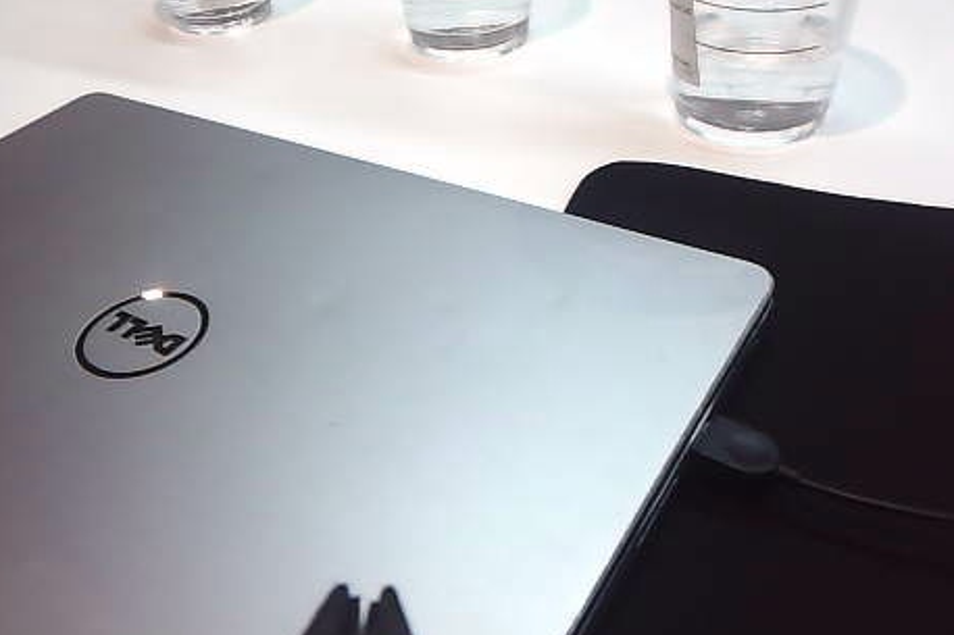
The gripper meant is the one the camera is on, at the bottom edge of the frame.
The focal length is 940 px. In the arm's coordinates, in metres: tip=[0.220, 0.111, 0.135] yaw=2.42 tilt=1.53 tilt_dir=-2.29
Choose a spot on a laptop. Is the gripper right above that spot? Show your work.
Laptop: pixel (259, 409)
Going straight down, the gripper lands: below the image
Gap right in the image ~ -0.054 m
Gap up in the image ~ 0.137 m
Image right, in the arm's axes = (cos(yaw), sin(yaw)) = (cos(2.42), sin(2.42)) = (-0.751, 0.661)
Image up, in the arm's axes = (-sin(yaw), cos(yaw)) = (-0.661, -0.751)
Move = gap right * image right + gap up * image up = -0.054 * (-0.751, 0.661) + 0.137 * (-0.661, -0.751) = (-0.050, -0.139) m
Goal = tip + move = (0.220, 0.111) + (-0.050, -0.139) = (0.170, -0.028) m
Length of the move = sqrt((-0.050)**2 + (-0.139)**2) = 0.148 m
Lined up (within 0.02 m)? 0.148 >= 0.02, so no
